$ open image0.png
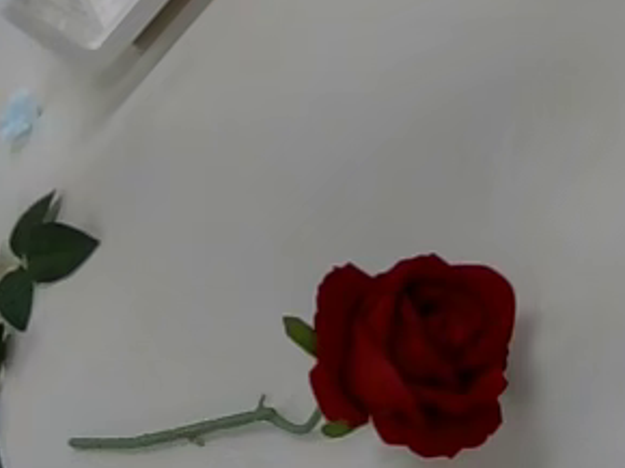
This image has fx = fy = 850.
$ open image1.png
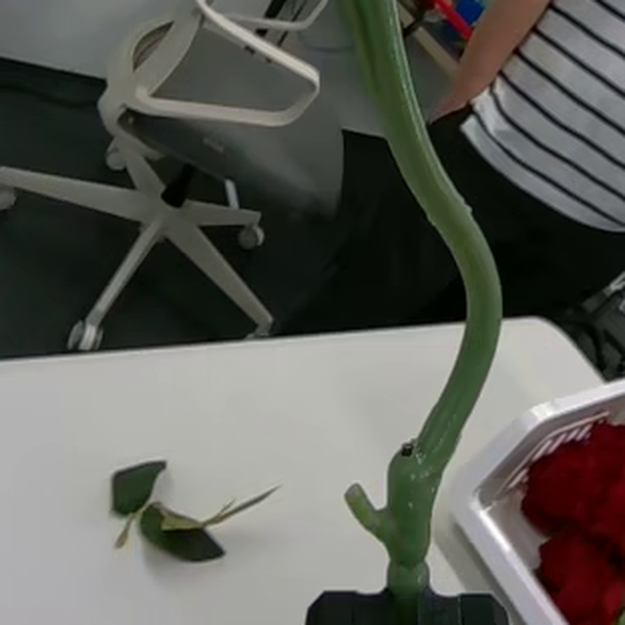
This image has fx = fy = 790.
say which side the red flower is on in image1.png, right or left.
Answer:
Right.
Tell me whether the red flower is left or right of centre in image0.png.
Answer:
Right.
